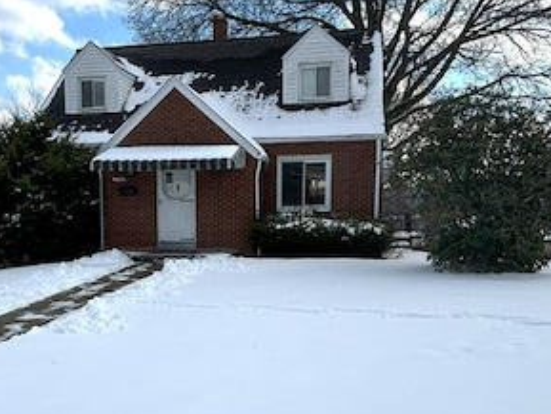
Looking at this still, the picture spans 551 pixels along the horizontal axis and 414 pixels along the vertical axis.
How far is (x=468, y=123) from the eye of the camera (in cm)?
1192

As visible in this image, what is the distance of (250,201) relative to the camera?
15.3 m

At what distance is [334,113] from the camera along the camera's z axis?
1700cm

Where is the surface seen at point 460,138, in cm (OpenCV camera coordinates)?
(335, -122, 1190)

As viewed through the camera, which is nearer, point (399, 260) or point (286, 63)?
point (399, 260)

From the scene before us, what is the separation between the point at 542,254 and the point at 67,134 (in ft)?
38.8

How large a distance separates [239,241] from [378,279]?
5.27m

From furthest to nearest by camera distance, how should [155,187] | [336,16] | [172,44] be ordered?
[336,16]
[172,44]
[155,187]

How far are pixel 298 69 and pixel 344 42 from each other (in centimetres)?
297

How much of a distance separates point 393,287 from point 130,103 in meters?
11.4

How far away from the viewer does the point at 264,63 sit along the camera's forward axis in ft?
63.1

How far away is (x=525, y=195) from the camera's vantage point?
11.6 metres

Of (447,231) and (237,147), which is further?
(237,147)

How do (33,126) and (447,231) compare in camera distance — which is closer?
(447,231)

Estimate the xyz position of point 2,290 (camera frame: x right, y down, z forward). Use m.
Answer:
(-4.56, 1.39, 9.60)

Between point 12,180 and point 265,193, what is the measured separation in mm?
6436

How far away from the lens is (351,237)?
48.3ft

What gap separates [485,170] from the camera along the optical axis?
1173 centimetres

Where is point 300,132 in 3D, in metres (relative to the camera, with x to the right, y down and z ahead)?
(0.58, -1.89, 16.30)

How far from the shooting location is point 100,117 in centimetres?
1808

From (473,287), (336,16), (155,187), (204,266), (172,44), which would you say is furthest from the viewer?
(336,16)

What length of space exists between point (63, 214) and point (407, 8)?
57.1 ft

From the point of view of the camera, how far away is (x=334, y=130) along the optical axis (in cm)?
1624
